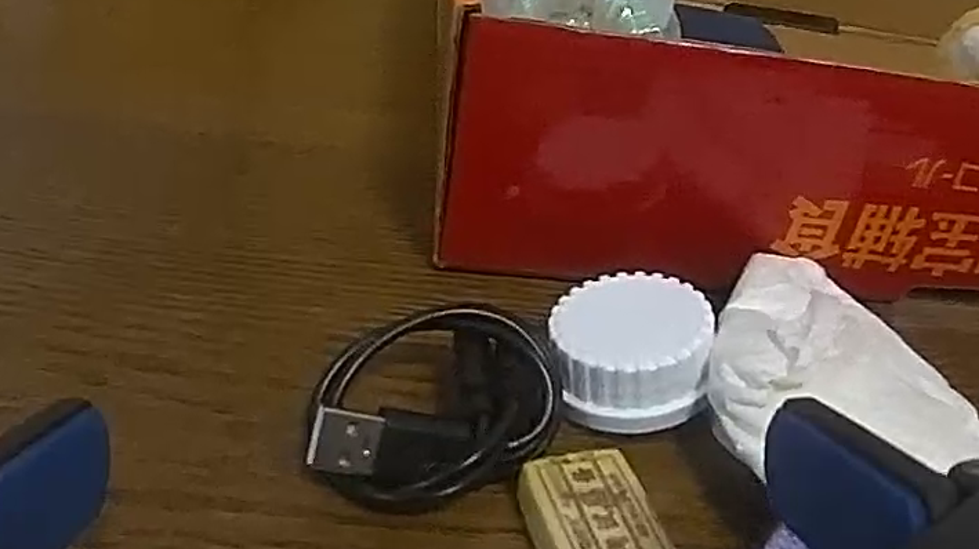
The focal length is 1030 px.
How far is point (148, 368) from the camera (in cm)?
22.0
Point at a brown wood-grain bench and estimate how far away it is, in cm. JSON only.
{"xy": [3, 197], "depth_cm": 27.2}
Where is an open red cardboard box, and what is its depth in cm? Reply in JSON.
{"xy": [721, 171], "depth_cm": 24.5}
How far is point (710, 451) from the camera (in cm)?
21.4
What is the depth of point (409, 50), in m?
0.385
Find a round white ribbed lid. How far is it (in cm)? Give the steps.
Pixel: (631, 351)
Edges: (550, 353), (709, 353)
Apparent span = 709 - 550 = 159 px
Actual span ~ 3.5 cm
Distance = focal length * actual span / apparent span = 1030 * 3.5 / 159 = 22.7 cm
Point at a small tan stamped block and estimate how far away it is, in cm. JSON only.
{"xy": [597, 533], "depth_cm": 17.7}
